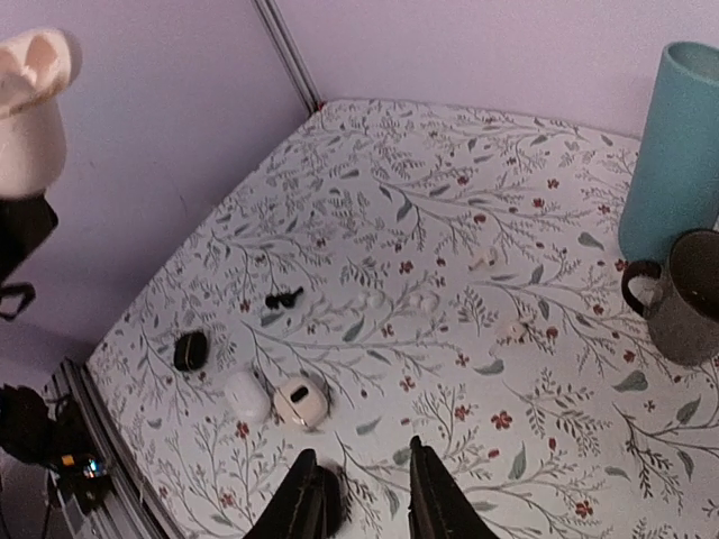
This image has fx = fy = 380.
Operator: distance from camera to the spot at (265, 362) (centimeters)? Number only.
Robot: 40.7
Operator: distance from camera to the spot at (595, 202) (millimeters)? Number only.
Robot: 386
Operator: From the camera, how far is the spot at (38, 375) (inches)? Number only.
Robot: 20.1
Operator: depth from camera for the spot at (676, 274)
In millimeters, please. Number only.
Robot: 249
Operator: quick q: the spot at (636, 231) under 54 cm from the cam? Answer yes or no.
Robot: yes
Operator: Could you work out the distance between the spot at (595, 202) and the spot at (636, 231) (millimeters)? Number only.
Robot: 104
